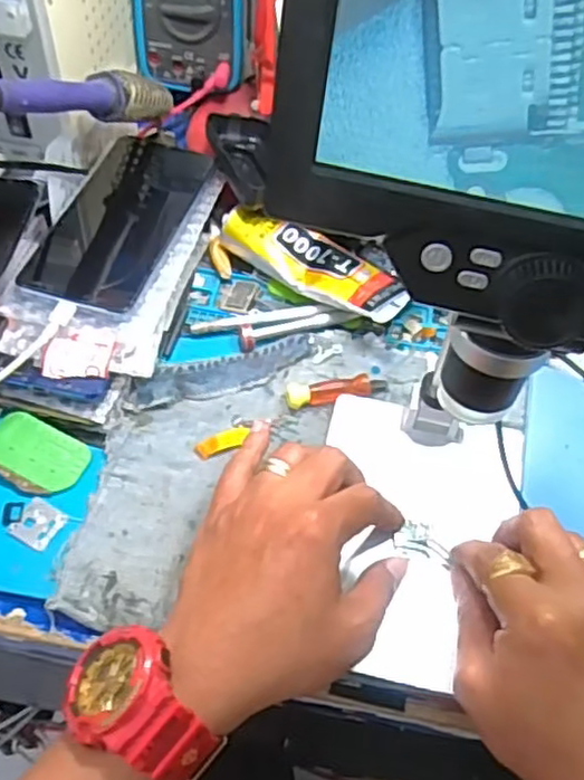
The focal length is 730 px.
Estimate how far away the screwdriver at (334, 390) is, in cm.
47.1
